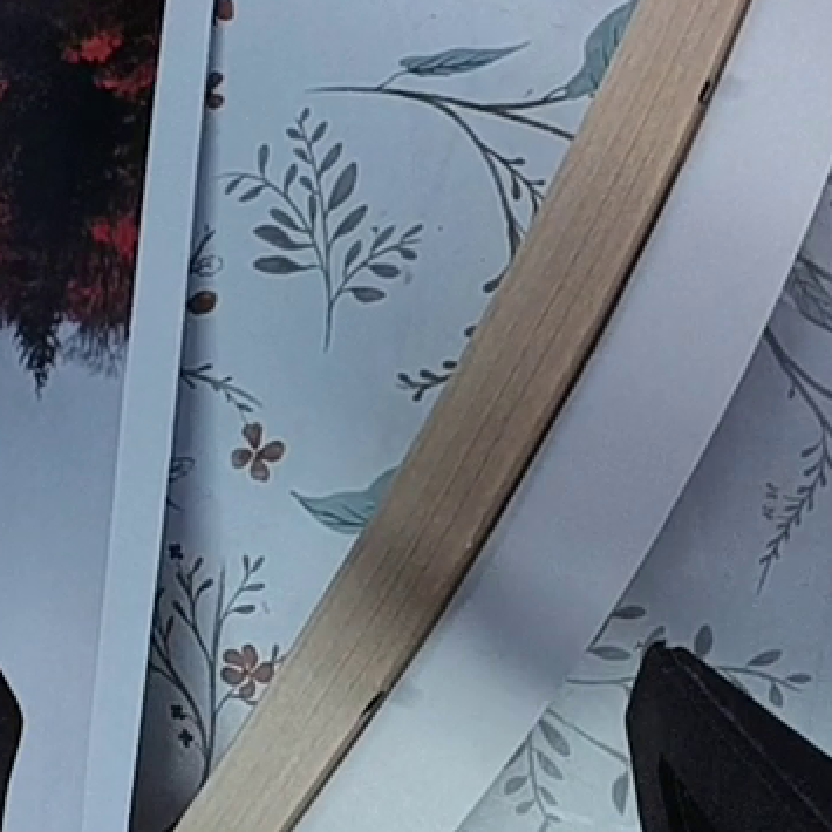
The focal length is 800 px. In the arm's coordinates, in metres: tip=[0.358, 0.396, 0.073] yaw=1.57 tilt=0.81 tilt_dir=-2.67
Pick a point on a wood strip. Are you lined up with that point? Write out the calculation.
Wood strip: pixel (399, 577)
Where the gripper would land, going straight down: (413, 658)
Gap right in the image: about -0.001 m
Gap up in the image: about 0.015 m
Image right, in the arm's axes = (cos(yaw), sin(yaw)) = (cos(1.57), sin(1.57)) = (0.001, 1.000)
Image up, in the arm's axes = (-sin(yaw), cos(yaw)) = (-1.000, 0.001)
Move = gap right * image right + gap up * image up = -0.001 * (0.001, 1.000) + 0.015 * (-1.000, 0.001) = (-0.015, -0.001) m
Target = tip + move = (0.358, 0.396) + (-0.015, -0.001) = (0.343, 0.395) m
Length of the move = sqrt((-0.015)^2 + (-0.001)^2) = 0.015 m
Lined up (within 0.02 m)? 0.015 < 0.02, so yes
